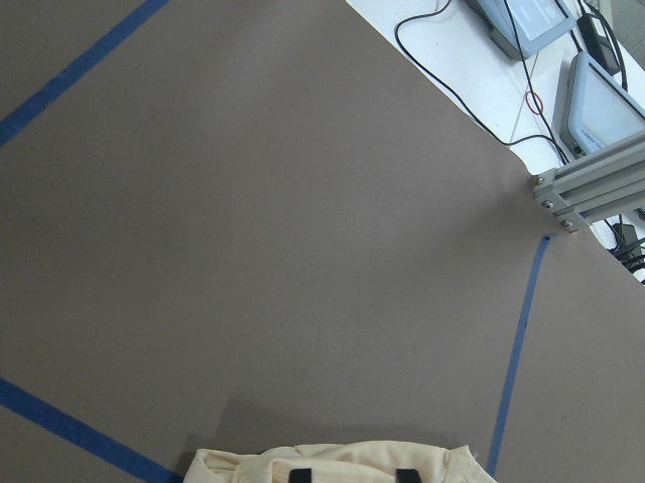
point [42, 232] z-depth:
0.25 meters.
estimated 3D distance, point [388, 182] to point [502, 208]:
0.14 meters.
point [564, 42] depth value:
0.87 meters.
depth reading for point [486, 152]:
0.47 meters.
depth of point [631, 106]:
0.87 meters.
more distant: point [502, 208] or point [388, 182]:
Point [502, 208].
